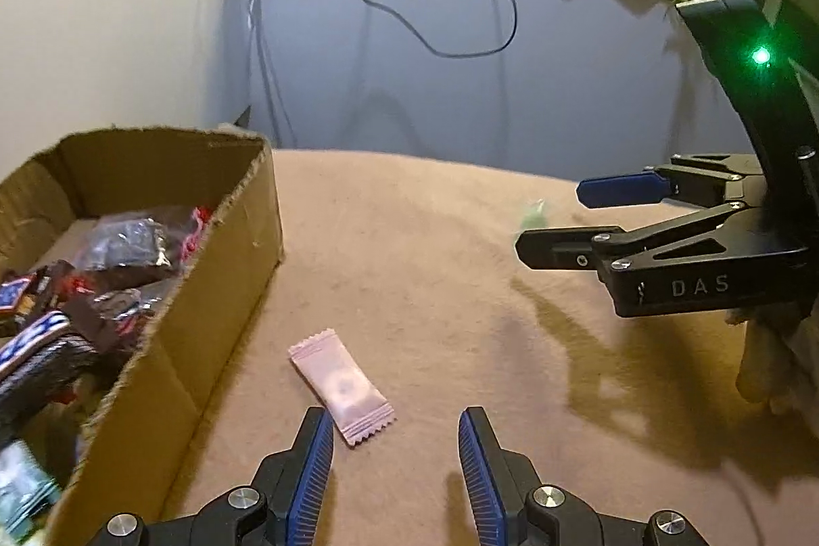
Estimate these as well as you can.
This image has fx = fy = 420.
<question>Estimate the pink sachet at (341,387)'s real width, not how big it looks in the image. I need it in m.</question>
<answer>0.021m</answer>
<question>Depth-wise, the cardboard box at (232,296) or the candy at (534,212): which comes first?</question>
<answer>the cardboard box</answer>
